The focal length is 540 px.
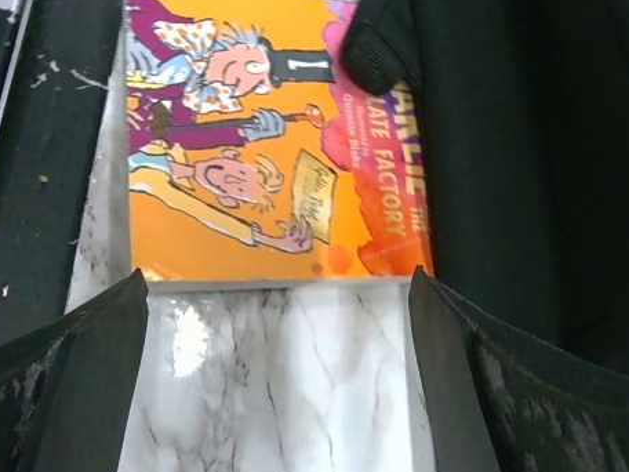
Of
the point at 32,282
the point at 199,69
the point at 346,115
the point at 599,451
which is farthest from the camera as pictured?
the point at 346,115

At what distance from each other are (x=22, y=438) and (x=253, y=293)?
0.13 metres

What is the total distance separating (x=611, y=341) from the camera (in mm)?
180

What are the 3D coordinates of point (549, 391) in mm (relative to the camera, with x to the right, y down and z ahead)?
(31, 21, 73)

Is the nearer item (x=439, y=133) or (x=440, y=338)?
(x=440, y=338)

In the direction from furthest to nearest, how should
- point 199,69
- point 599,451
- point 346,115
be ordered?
point 346,115 > point 199,69 > point 599,451

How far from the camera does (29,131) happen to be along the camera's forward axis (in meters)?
0.20

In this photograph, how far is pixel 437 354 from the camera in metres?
0.12

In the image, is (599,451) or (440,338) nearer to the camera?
(599,451)

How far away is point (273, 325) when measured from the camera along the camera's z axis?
0.21 m

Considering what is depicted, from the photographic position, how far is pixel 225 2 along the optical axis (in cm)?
21.8

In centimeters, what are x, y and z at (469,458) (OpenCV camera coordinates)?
(2.9, 4.1, 10.1)

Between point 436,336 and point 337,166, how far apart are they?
0.11 m

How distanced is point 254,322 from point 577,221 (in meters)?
0.13

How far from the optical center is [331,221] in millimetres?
210

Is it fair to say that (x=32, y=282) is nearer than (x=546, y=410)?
No

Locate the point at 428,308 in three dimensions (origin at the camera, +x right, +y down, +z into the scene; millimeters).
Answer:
(27, 17, 131)

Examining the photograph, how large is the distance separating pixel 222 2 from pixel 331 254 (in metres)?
0.11

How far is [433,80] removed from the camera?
23.7 cm

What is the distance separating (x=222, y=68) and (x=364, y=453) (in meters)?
0.16

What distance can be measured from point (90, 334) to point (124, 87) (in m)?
0.13

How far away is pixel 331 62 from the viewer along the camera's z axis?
0.23m

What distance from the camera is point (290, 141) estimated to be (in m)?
0.21
